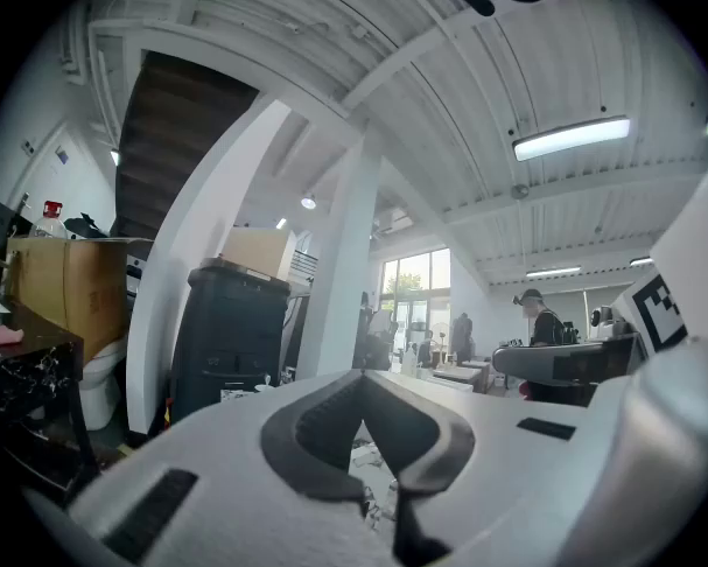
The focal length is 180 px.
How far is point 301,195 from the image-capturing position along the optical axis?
4992 millimetres

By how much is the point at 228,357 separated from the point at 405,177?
81.43 inches

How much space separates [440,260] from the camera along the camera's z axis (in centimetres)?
534.0

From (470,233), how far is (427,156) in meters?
1.778

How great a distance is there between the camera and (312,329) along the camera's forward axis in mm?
919

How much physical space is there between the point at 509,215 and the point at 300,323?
3.070 m

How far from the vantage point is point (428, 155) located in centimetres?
157.1

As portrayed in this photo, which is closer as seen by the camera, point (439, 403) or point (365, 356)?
point (439, 403)

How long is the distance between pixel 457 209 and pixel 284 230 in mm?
2411

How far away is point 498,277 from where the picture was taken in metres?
4.160

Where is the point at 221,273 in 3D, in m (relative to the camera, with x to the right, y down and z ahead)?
(-0.652, -0.049, 0.752)

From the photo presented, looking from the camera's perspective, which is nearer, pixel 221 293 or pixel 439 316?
pixel 221 293

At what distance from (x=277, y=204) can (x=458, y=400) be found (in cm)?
594.9

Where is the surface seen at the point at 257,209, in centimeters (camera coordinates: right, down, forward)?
(-287.7, -219.4, 466.1)

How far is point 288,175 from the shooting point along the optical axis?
166.19 inches

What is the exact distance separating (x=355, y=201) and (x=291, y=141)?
3785 mm

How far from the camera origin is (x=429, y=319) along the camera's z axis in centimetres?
502.8

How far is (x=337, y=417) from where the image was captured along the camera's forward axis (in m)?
0.079

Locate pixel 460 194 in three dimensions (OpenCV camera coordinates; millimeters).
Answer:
(1391, -1188, 1958)

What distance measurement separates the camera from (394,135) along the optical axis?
1.441 meters

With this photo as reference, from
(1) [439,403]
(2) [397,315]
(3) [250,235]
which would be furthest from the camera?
(2) [397,315]

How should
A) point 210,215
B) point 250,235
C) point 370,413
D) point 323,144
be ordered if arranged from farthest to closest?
point 323,144
point 250,235
point 210,215
point 370,413
